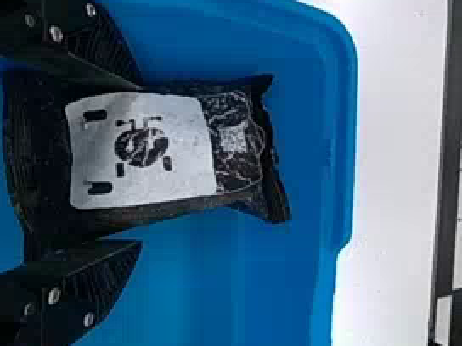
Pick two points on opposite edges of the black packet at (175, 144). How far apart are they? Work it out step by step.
Physical span ≈ 12.5 cm
Edge pixels: (7, 166), (271, 132)
Span in pixels = √((271 − 7)² + (166 − 132)²) = 266 px
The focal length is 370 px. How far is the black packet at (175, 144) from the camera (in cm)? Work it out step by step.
Distance from the camera = focal length × physical span / span in pixels = 370 × 12.5 / 266 = 17.4 cm
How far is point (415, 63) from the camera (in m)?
0.326
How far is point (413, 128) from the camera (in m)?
0.326
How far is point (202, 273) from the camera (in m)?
0.233
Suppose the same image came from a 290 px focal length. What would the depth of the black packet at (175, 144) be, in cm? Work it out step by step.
Distance from the camera = focal length × physical span / span in pixels = 290 × 12.5 / 266 = 13.6 cm
